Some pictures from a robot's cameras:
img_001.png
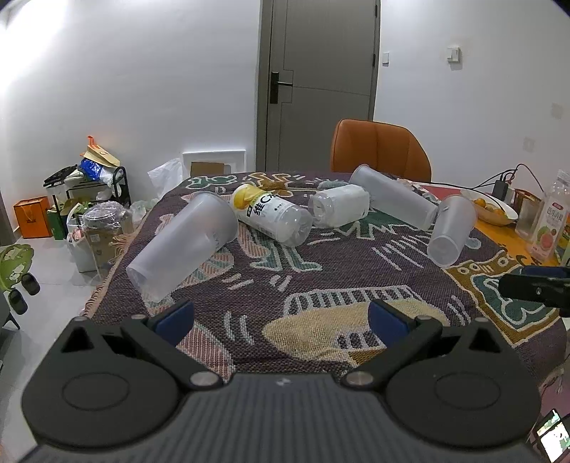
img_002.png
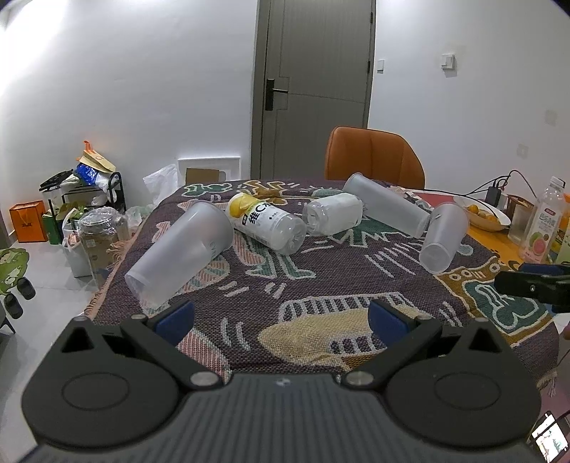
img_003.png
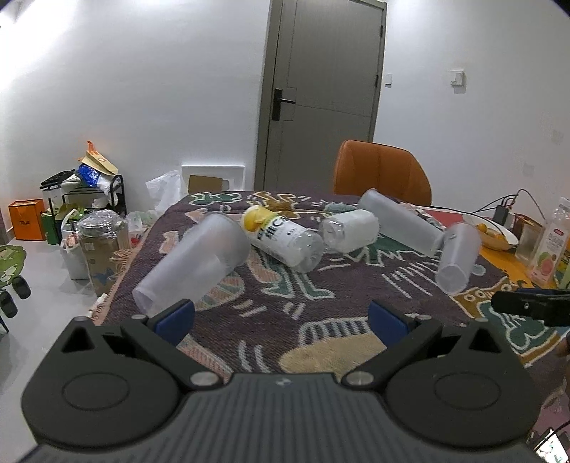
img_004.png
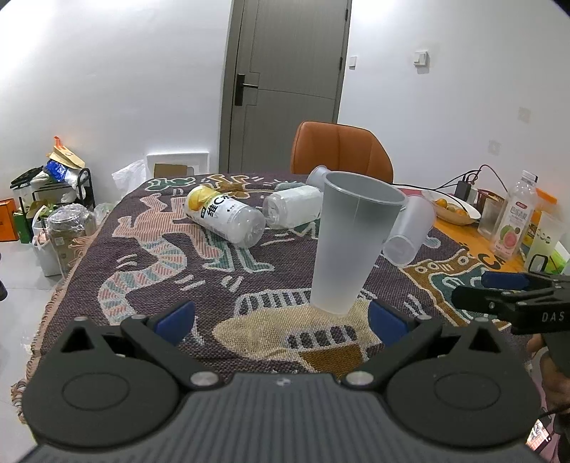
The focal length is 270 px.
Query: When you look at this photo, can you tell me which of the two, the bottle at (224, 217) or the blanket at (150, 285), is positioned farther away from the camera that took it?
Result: the bottle
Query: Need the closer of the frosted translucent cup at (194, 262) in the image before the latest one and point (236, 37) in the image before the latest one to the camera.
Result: the frosted translucent cup at (194, 262) in the image before the latest one
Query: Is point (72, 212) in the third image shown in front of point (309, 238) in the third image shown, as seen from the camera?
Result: no
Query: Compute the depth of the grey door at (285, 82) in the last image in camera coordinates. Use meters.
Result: 1.642 m
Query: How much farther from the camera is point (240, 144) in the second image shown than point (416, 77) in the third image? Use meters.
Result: 0.514 m
